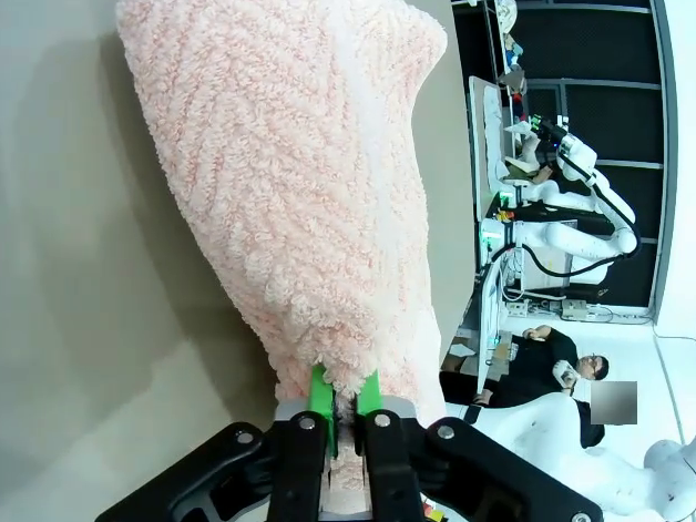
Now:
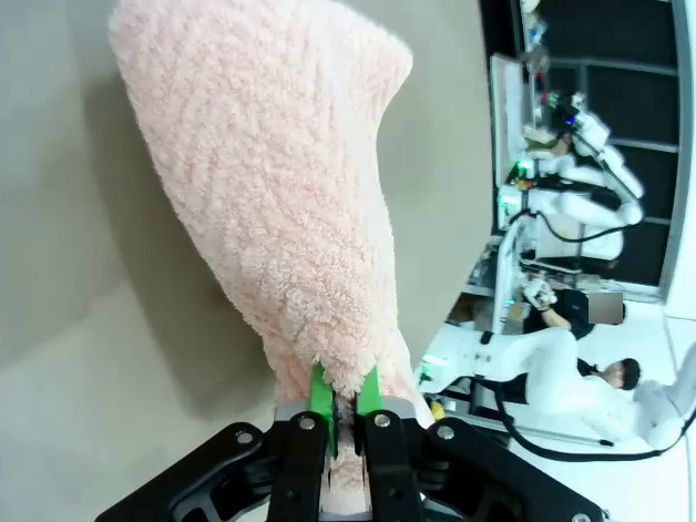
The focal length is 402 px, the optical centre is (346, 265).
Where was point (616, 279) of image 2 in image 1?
[603, 303]
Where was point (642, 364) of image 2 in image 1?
[635, 389]
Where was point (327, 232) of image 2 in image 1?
moved
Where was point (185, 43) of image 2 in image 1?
moved
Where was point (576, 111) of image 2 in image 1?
[563, 132]
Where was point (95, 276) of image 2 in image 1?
out of view
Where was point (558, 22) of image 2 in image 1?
[534, 42]
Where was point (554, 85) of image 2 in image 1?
[533, 109]
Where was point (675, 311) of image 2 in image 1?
[666, 331]
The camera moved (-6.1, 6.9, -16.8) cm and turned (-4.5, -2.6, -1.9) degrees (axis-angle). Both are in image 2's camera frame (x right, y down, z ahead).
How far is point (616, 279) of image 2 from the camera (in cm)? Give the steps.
Match in image 1: (603, 303)
Lens distortion: too large to triangulate
Depth by eye: about 422.2 cm
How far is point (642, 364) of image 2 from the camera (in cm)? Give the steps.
Match in image 1: (635, 389)
Lens distortion: too large to triangulate
Depth by eye: about 315.5 cm
